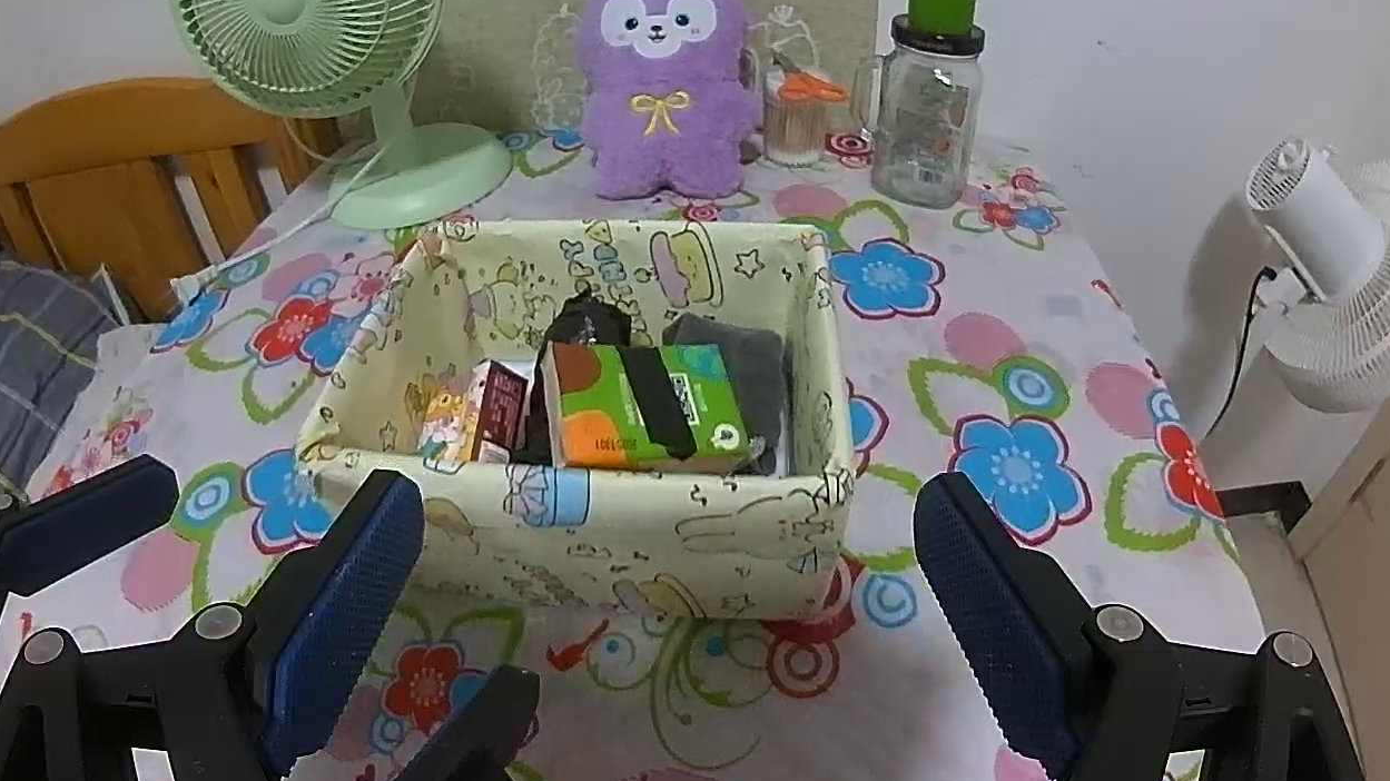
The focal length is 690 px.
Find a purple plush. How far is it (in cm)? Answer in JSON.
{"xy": [668, 65], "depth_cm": 49.9}
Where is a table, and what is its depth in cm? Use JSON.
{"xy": [933, 755], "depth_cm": 20.3}
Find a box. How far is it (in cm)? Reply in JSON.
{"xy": [673, 534], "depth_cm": 21.3}
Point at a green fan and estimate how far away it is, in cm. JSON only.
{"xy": [317, 9], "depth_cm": 38.1}
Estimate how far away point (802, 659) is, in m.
0.24
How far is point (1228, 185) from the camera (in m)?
0.58
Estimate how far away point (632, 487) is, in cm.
20.4
